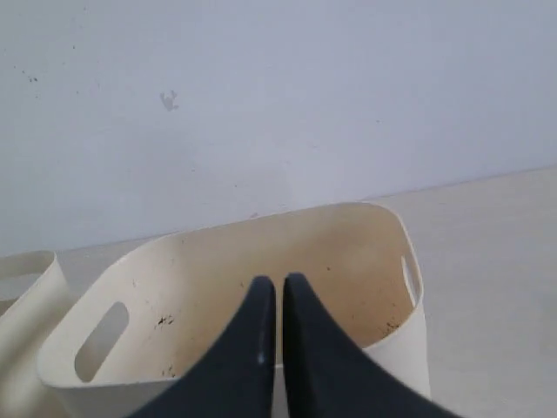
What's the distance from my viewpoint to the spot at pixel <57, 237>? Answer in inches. 32.2
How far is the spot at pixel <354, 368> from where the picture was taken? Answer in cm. 7.3
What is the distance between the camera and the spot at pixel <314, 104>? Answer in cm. 67.6
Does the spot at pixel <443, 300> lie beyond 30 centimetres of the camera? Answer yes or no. Yes.
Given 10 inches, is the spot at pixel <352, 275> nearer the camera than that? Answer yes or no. No.
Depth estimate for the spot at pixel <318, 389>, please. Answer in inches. 2.6
